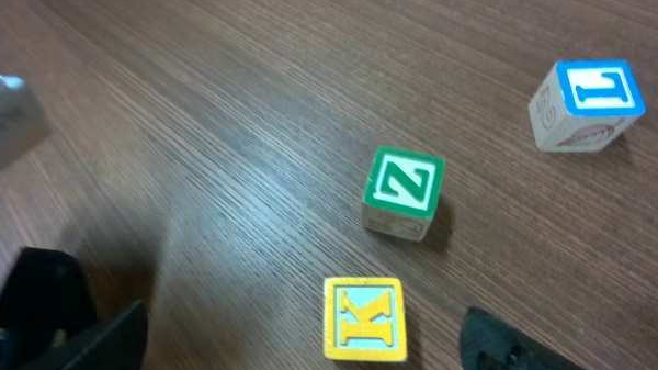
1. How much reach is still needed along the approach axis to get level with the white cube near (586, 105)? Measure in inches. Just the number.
3.6
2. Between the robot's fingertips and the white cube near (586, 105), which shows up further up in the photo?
the white cube near (586, 105)
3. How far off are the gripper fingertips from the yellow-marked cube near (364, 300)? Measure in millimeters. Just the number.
51
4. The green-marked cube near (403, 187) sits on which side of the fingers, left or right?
right
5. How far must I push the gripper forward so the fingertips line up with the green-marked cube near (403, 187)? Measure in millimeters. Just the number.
73
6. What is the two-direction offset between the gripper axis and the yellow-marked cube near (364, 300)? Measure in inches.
right 0.9 / down 1.0
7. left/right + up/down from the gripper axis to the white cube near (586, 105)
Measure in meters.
right 0.128 / up 0.041
